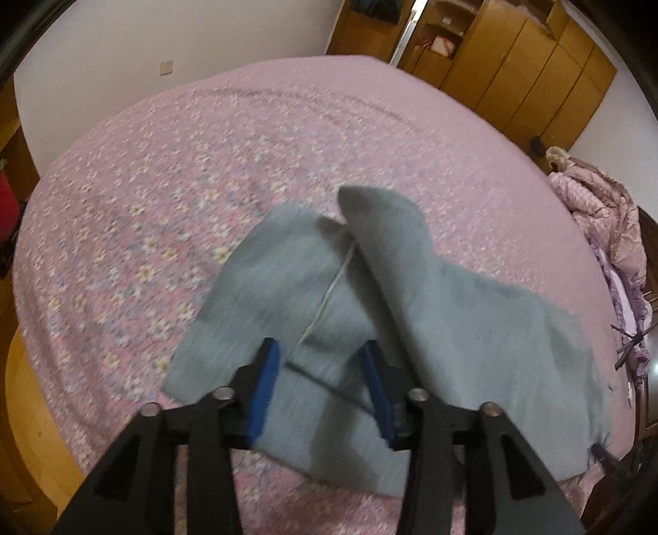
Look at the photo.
**Question:** What's the range from the camera to the surface at (126, 258)?
A: 39 millimetres
B: 82 millimetres
C: 118 millimetres
D: 57 millimetres
**Answer:** C

**Question:** What's the range from the camera to the surface at (265, 330)?
A: 62 millimetres
B: 215 millimetres
C: 115 millimetres
**Answer:** C

**Question:** What's the range from the camera to the surface at (255, 487)?
A: 299 millimetres
B: 89 millimetres
C: 163 millimetres
**Answer:** B

**Question:** What's the range from the camera to the surface at (505, 111)?
A: 1021 millimetres
B: 1639 millimetres
**Answer:** B

**Question:** What's the range from the camera to the surface at (376, 361)?
A: 20 millimetres
B: 92 millimetres
C: 56 millimetres
D: 33 millimetres
**Answer:** B

**Question:** What's the range from the camera to the surface at (138, 169)?
A: 846 millimetres
B: 266 millimetres
C: 149 millimetres
D: 474 millimetres
**Answer:** C

**Question:** What depth does the camera see the surface at (243, 190) at?
A: 85 millimetres
B: 166 millimetres
**Answer:** B

